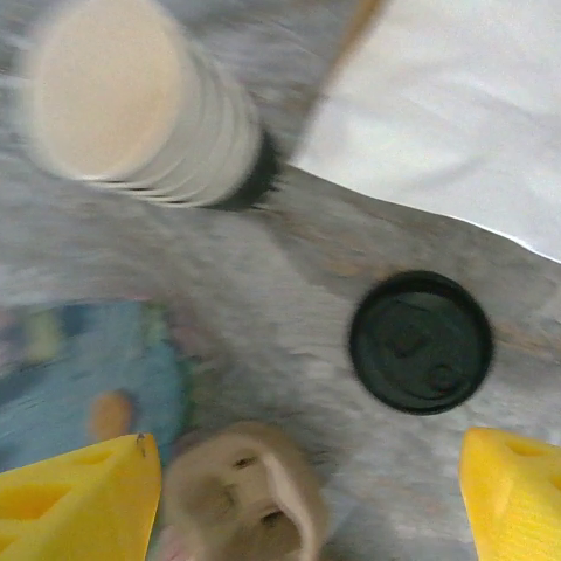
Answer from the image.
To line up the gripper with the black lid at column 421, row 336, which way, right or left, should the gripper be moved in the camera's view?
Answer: right
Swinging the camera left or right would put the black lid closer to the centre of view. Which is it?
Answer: right
